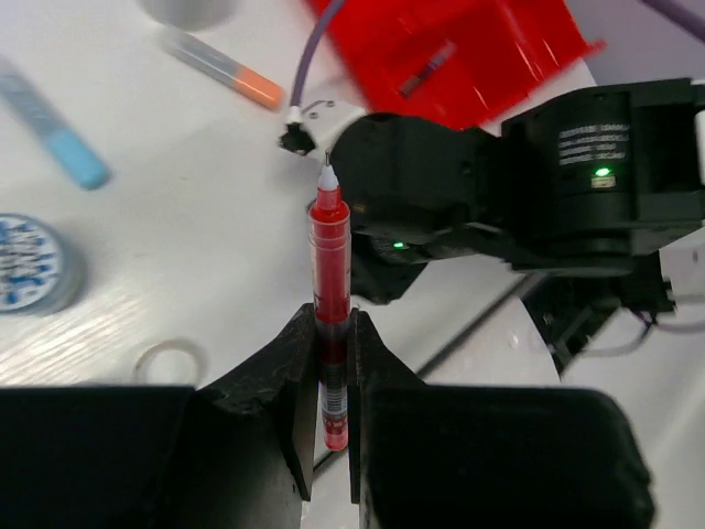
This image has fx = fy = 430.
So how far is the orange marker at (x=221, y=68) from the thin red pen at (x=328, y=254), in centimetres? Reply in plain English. The direct distance between the orange marker and the thin red pen works out to 36.2cm.
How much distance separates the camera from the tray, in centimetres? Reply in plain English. The range from the camera to the tray is 52.8cm.
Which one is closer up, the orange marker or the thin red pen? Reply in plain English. Looking at the orange marker and the thin red pen, what sits nearer the lens is the thin red pen.
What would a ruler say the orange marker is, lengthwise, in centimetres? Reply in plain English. The longest side of the orange marker is approximately 12.2cm.
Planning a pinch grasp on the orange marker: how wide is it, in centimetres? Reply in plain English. The orange marker is approximately 2.5cm in width.
